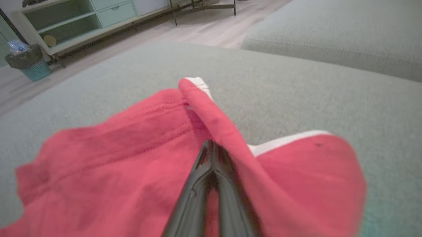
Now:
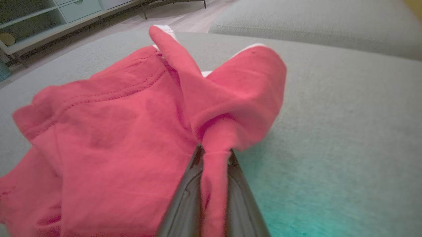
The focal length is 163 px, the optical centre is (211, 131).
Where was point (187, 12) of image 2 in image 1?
[216, 19]
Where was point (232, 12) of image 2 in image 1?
[269, 25]
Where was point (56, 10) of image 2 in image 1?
[95, 15]
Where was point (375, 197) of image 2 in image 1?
out of view
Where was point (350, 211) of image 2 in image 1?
out of view
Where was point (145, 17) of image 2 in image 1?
[176, 24]
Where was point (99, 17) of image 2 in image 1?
[133, 22]
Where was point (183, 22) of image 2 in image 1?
[212, 29]
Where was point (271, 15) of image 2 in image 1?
[315, 30]
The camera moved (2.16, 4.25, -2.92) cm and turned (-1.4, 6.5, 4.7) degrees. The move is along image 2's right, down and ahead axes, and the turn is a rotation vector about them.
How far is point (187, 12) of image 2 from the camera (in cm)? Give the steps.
Same point in image 1: (216, 19)
Lens distortion: small
Corrected for the turn = (216, 19) rotated by (1.4, -6.5, -4.7) degrees = (188, 13)
Parallax in x = 188 - 187 = 1 px, too small to triangulate
Estimated depth ~ 191.3 cm
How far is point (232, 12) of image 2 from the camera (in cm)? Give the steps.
Same point in image 1: (269, 25)
Lens distortion: small
Corrected for the turn = (269, 25) rotated by (1.4, -6.5, -4.7) degrees = (241, 19)
Parallax in x = 241 - 232 = 9 px, too small to triangulate
Estimated depth ~ 48.1 cm
